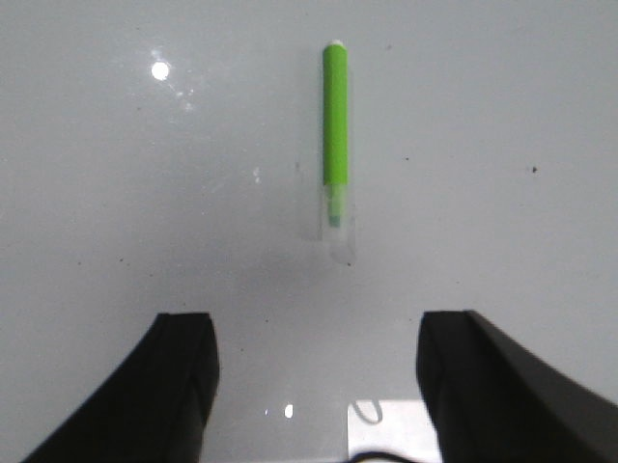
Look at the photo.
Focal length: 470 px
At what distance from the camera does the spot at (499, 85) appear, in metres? roughly 0.321 metres
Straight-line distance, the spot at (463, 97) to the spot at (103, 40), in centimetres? roughly 24.7 centimetres
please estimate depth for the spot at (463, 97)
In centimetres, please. roughly 31.9 centimetres
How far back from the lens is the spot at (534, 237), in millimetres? roughly 299 millimetres
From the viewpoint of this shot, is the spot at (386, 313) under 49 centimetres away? yes
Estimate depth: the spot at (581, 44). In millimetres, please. roughly 328 millimetres
